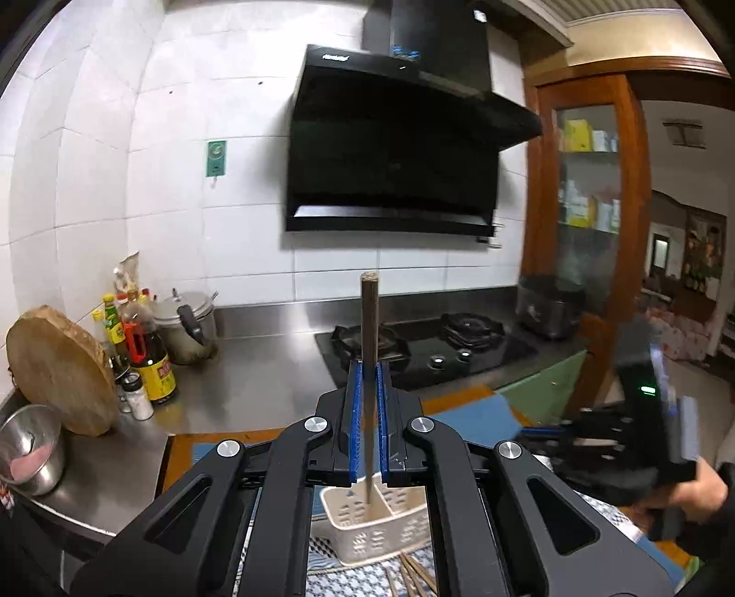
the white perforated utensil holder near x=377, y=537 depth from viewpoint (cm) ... 23.7
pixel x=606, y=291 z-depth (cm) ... 97.2
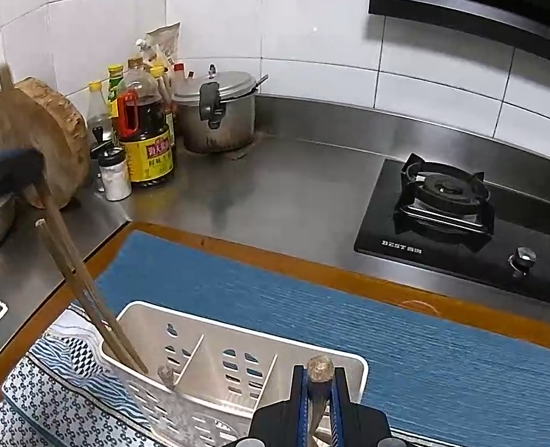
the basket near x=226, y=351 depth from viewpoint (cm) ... 27.6
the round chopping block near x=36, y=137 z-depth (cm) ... 63.0
